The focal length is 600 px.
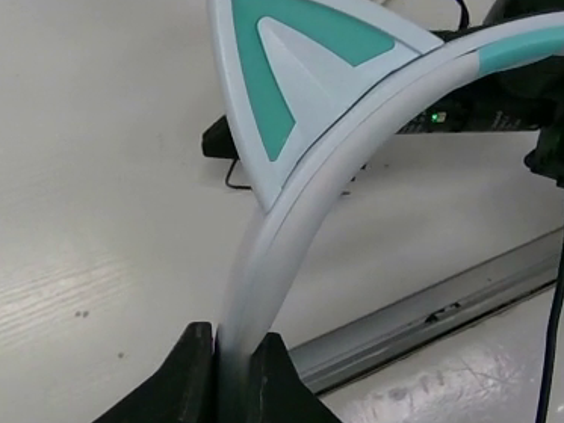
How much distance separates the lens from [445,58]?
4.93 inches

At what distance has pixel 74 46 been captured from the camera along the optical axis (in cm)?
44.8

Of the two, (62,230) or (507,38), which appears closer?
(507,38)

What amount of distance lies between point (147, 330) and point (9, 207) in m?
0.130

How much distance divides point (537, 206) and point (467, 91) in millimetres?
225

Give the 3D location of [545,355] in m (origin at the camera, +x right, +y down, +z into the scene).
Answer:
(0.212, 0.116, 0.473)

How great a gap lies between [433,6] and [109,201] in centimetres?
32.1

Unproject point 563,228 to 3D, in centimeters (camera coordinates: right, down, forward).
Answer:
(24.7, 1.6, 53.0)

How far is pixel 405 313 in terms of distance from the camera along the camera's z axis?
0.478m

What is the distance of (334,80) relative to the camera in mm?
125

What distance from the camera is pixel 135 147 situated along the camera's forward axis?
44.5 centimetres

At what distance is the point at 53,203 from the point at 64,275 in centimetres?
5.3

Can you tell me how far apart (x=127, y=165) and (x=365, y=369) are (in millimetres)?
240

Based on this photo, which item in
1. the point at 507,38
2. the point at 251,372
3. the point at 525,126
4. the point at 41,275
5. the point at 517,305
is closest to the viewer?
the point at 251,372

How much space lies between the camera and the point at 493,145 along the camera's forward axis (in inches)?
20.64

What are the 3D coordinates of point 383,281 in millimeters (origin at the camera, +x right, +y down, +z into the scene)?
(81, 57, 477)

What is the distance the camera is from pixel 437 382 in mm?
465

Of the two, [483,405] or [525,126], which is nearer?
[525,126]

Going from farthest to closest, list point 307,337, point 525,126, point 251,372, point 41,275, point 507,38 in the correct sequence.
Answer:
point 307,337
point 41,275
point 525,126
point 507,38
point 251,372

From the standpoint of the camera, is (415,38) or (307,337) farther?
(307,337)

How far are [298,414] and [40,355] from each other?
368 millimetres

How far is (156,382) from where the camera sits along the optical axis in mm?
98

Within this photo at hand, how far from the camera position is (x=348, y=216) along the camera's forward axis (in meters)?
0.479
